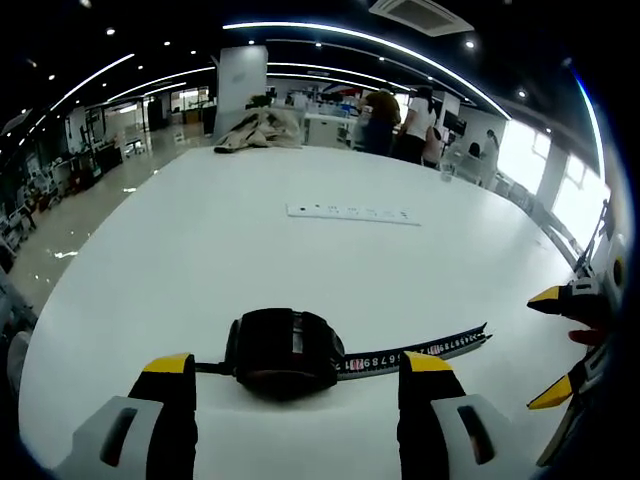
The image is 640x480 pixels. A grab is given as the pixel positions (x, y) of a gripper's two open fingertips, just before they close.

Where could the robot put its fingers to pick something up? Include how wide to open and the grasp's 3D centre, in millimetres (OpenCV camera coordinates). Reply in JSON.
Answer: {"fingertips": [[283, 405], [294, 308]], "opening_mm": 82, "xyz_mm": [-13, 73, 144]}

